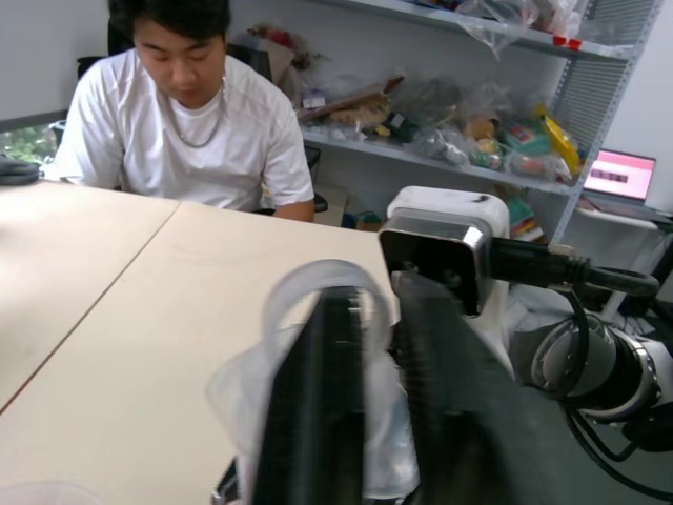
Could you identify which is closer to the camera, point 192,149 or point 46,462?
point 46,462

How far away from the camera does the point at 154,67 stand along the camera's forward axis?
73.2cm

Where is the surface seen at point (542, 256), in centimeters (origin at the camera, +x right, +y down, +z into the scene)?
(7.7, 0.0, 15.5)

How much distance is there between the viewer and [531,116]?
5.040 ft

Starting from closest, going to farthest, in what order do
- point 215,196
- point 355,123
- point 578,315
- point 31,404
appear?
point 578,315, point 31,404, point 215,196, point 355,123

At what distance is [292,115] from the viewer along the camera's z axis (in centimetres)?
95.2

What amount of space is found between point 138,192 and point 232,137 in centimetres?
24.4

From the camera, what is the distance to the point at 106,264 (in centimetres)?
45.1

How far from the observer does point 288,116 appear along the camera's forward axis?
93.9 centimetres

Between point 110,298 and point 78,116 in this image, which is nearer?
point 110,298

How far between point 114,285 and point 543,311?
1.285 feet

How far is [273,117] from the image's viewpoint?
91.5cm

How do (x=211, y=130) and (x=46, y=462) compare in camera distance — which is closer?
(x=46, y=462)

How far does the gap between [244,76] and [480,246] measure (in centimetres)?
87.3

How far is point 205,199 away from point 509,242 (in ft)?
2.907

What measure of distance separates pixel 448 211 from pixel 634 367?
0.207 m

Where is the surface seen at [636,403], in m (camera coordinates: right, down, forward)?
(0.197, 0.097, 0.268)

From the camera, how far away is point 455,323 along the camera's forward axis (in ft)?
0.252

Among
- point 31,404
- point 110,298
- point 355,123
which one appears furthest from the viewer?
point 355,123

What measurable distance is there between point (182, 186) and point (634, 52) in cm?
138.5

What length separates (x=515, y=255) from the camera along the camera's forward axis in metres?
0.157

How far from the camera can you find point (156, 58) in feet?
2.352

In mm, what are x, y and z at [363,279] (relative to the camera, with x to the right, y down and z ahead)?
(8, 7, 131)
